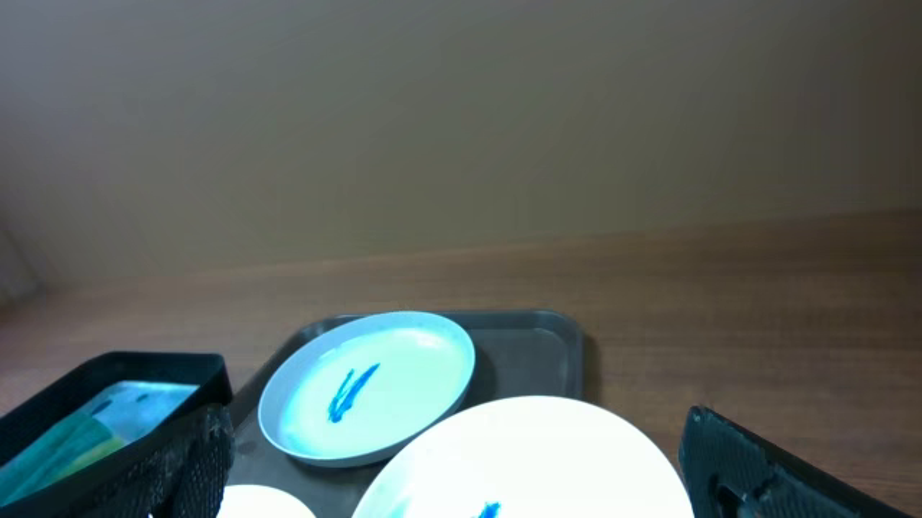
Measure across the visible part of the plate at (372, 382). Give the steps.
Real size ≈ 17.7 cm
Opposite edges: (281, 449), (454, 322)
Apparent size = √((454 - 281)² + (449 - 322)²) = 215 px
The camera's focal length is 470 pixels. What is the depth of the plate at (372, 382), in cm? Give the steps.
Distance = focal length × real size / apparent size = 470 × 17.7 / 215 = 38.7 cm
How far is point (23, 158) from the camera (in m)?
0.731
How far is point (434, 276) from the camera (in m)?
0.585
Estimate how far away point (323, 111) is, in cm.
59.6
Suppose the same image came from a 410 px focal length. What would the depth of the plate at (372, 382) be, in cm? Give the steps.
Distance = focal length × real size / apparent size = 410 × 17.7 / 215 = 33.8 cm
